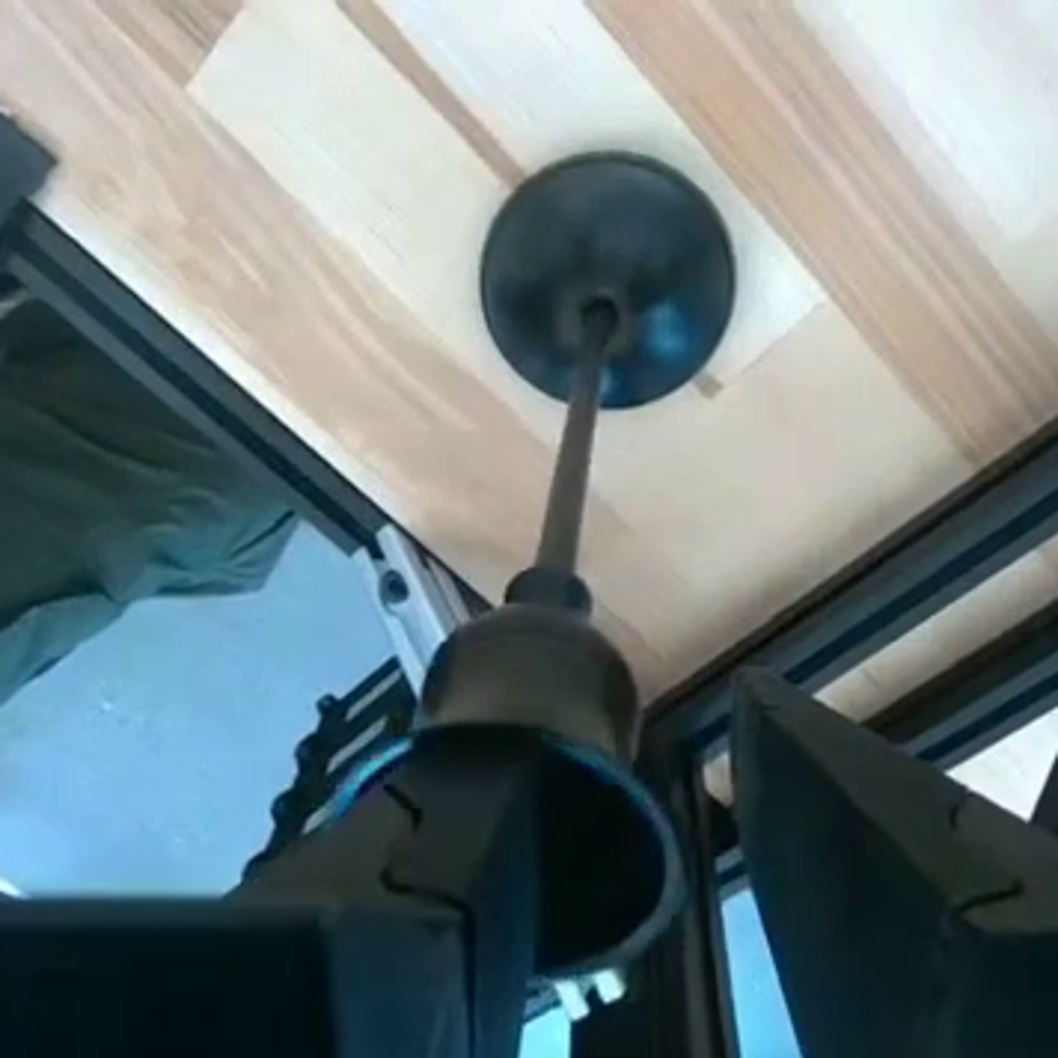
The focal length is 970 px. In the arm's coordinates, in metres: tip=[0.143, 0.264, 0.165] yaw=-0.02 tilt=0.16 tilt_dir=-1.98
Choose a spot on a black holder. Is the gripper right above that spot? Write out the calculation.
Black holder: pixel (604, 274)
Where the gripper would land: (647, 708)
Error right in the image ≈ -0.008 m
Error up in the image ≈ 0.010 m
Image right, in the arm's axes = (cos(yaw), sin(yaw)) = (cos(-0.02), sin(-0.02)) = (1.000, -0.020)
Image up, in the arm's axes = (-sin(yaw), cos(yaw)) = (0.020, 1.000)
Move = error right * image right + error up * image up = -0.008 * (1.000, -0.020) + 0.010 * (0.020, 1.000) = (-0.008, 0.010) m
New position = tip + move = (0.143, 0.264) + (-0.008, 0.010) = (0.135, 0.274) m
Length of the move = sqrt((-0.008)^2 + 0.010^2) = 0.013 m
Lined up (within 0.02 m)? 0.013 < 0.02, so yes
